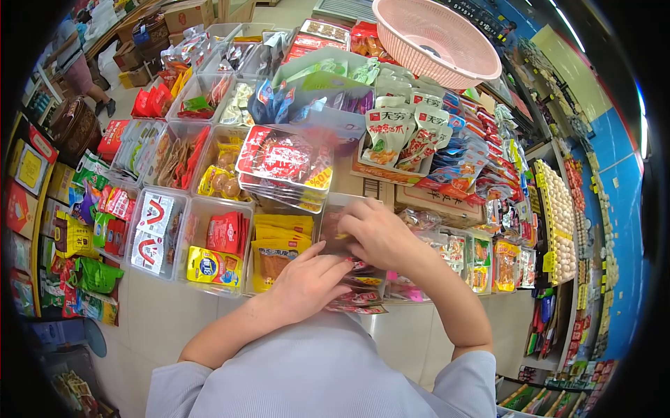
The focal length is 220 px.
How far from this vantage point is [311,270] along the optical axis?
276mm

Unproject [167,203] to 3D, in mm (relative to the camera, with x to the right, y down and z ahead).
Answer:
(-371, -18, 383)

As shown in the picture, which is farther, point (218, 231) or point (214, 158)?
point (214, 158)

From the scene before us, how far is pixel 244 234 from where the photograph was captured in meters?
0.420

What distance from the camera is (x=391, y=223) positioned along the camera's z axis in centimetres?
29.0

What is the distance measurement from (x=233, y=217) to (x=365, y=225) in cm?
29.4

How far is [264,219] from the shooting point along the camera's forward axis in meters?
0.421

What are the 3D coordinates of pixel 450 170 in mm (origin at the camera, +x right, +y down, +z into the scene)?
(240, -82, 375)

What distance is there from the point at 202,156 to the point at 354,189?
35.8 cm

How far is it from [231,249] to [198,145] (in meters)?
0.248

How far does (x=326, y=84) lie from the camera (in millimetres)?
333

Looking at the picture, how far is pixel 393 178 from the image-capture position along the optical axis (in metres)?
0.407

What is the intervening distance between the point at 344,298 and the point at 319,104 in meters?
0.305

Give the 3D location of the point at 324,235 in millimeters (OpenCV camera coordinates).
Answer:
(-12, 48, 430)

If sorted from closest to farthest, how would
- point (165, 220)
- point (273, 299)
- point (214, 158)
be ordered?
1. point (273, 299)
2. point (165, 220)
3. point (214, 158)

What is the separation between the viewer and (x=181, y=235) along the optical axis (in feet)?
1.217

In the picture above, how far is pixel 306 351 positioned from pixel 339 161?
0.339m

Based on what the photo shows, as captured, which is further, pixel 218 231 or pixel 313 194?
pixel 218 231

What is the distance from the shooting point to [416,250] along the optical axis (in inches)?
10.57

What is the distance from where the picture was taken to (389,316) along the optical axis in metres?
1.527

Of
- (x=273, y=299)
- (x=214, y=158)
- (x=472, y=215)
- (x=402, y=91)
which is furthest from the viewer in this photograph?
(x=214, y=158)

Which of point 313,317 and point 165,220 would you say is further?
point 165,220

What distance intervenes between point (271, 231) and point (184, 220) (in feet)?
0.654
